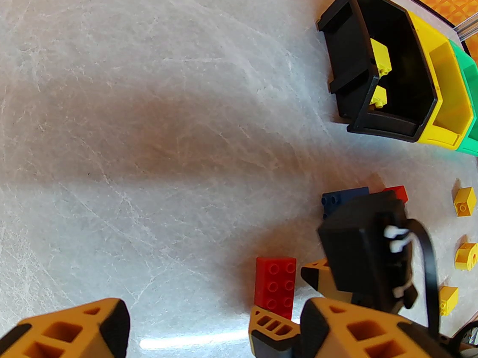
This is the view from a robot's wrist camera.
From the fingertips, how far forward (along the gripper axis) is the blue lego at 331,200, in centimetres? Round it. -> 15 cm or so.
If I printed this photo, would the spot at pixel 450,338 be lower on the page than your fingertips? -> Yes.
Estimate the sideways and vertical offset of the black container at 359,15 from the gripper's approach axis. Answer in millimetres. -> Shift 171 mm right and 118 mm up.
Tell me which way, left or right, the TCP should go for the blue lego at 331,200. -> It's right for the blue lego at 331,200.
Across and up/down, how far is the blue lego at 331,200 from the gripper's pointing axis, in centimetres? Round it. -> Shift 13 cm right and 6 cm down.
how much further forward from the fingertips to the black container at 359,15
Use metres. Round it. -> 0.21 m more.
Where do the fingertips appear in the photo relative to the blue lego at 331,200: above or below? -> In the photo, the fingertips are below the blue lego at 331,200.
